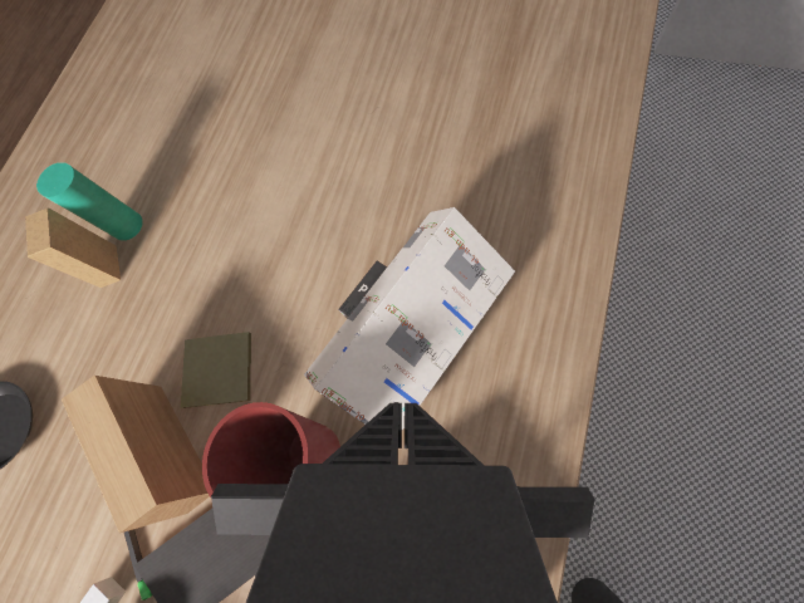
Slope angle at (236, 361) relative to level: 0°
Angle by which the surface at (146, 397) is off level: 90°
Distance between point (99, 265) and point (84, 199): 2.5 inches
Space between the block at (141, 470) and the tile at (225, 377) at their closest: 0.4 inches
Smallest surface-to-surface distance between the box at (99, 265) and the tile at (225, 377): 4.2 inches
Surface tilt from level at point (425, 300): 38°
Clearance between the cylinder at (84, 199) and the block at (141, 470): 6.6 inches
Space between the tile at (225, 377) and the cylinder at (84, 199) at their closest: 5.5 inches
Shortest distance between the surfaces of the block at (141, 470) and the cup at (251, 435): 2.3 inches
